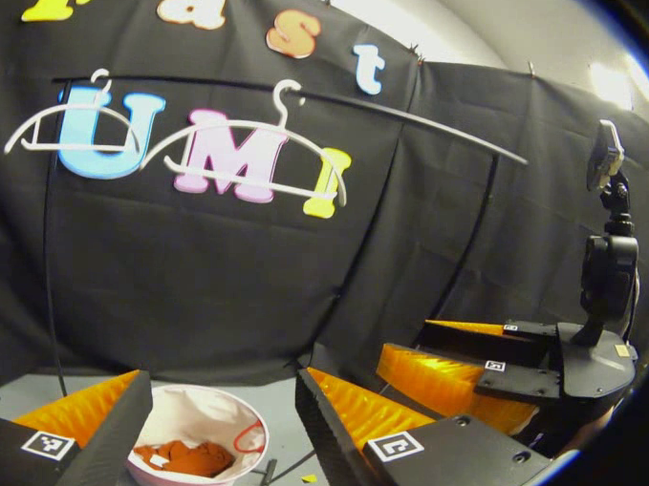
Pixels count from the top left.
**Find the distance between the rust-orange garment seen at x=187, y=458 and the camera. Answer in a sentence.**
The depth is 72.8 cm.

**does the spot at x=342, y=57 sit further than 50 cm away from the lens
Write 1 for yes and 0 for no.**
1

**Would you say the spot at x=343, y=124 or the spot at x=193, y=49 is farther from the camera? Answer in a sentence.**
The spot at x=343, y=124 is farther.

